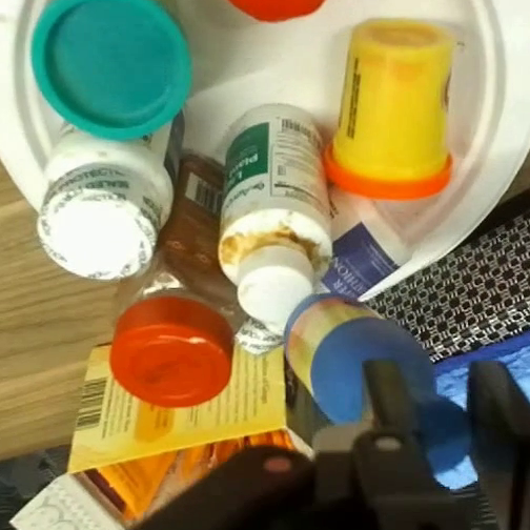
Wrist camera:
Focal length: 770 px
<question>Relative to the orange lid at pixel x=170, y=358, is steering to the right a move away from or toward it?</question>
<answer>away from</answer>
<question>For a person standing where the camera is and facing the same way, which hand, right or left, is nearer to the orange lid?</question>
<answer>left</answer>
